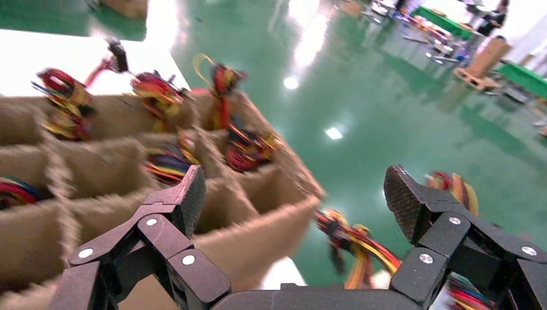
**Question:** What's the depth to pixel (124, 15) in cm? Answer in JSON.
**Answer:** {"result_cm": 244.0}

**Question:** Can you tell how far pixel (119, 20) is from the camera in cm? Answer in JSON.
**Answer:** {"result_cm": 235.1}

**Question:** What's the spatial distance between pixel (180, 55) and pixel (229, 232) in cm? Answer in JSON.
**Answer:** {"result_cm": 232.9}

